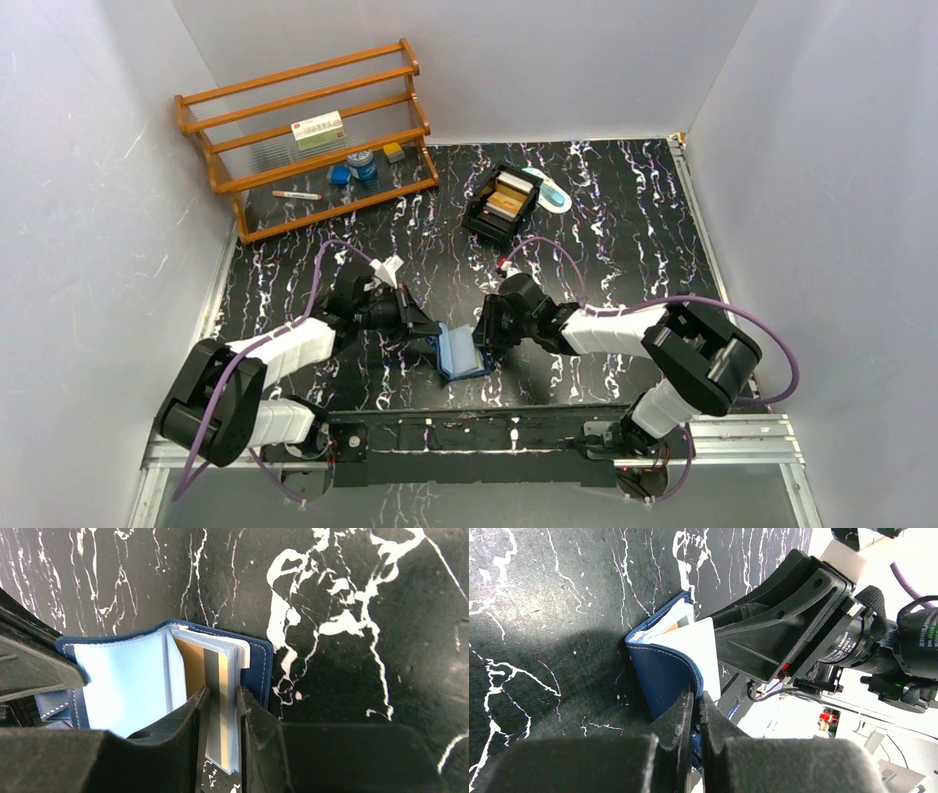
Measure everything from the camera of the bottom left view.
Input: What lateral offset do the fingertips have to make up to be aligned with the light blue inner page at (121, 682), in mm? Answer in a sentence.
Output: The lateral shift required before the jaws line up with the light blue inner page at (121, 682) is 60 millimetres left.
